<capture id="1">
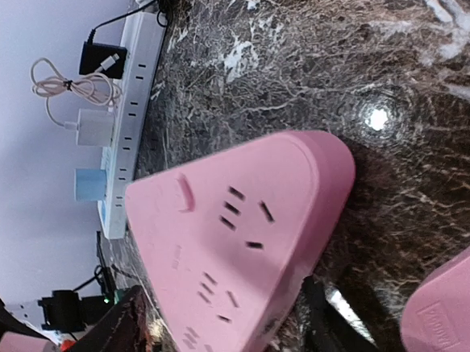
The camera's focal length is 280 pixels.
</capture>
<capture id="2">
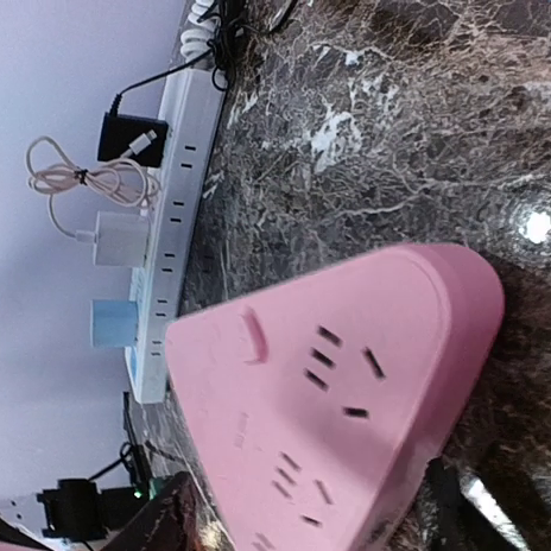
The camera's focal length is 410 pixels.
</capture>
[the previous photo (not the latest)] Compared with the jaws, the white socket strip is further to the left in the image.
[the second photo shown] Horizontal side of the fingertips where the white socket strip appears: left
